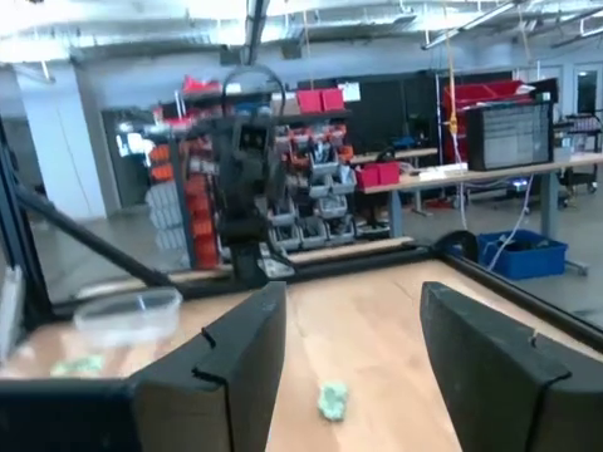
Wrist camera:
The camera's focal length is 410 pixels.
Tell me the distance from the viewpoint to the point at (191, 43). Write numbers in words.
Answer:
sixteen feet
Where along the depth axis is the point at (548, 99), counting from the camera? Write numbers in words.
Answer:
eight feet
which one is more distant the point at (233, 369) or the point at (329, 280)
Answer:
the point at (329, 280)
